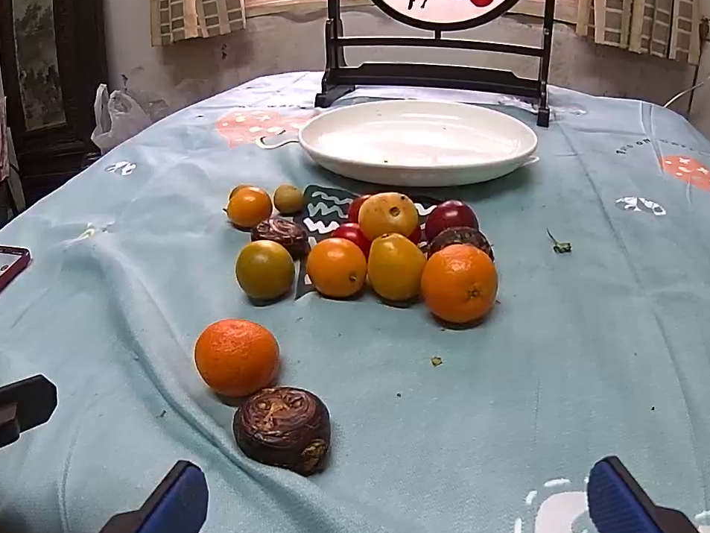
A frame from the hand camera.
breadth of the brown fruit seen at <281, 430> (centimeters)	4.4
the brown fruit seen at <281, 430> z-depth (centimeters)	18.5
